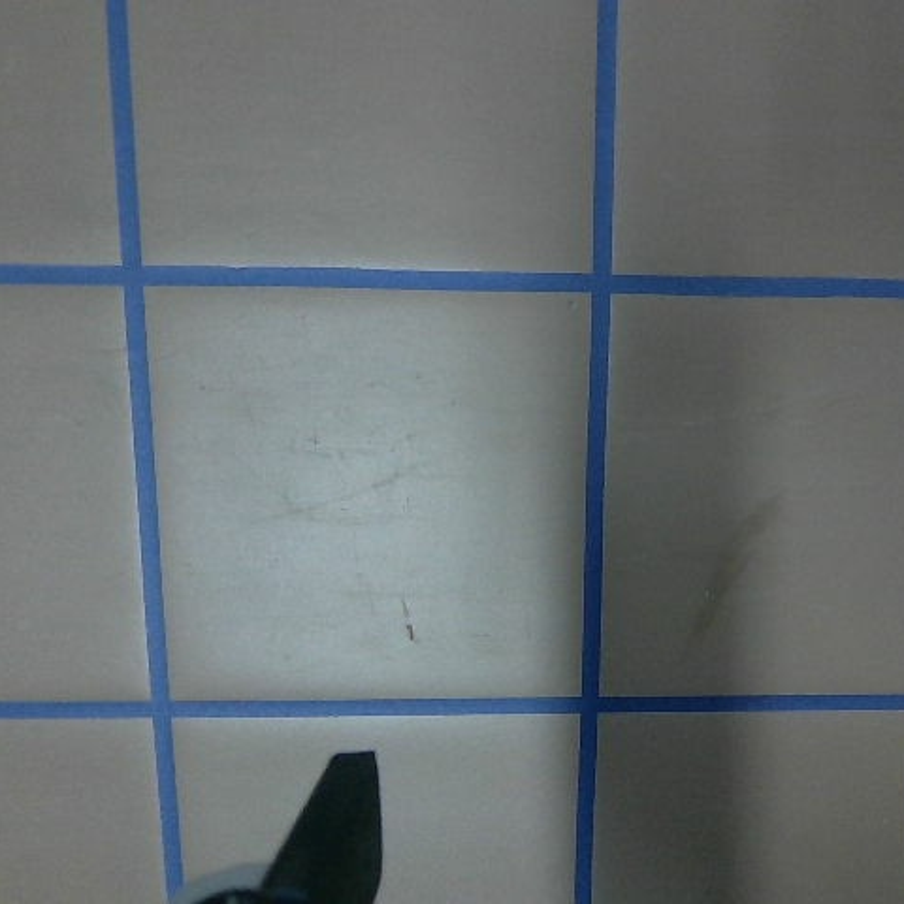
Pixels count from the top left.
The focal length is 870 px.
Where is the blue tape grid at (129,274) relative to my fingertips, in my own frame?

24.3 cm left, 11.7 cm up, 30.3 cm forward.

